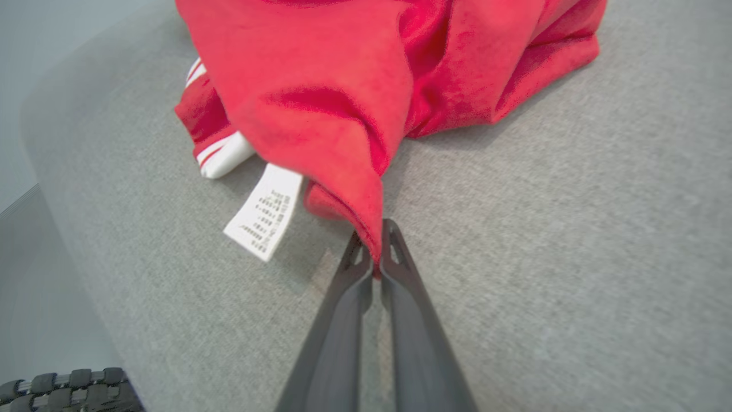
What's the depth of pixel [637, 232] in this frame? No need to be exact. roughly 10 centimetres
Find the depth of pixel [529, 345]. No need to be exact. roughly 9 centimetres
quick q: pixel [163, 369] under 7 centimetres from the cam? Write 1 for yes and 0 for no. 0
Judging from the image, how far is pixel [126, 273] from pixel [529, 345]? No need to be exact. roughly 19 centimetres
What is the distance between the camera and pixel [462, 203]? No need to be exact. roughly 12 centimetres
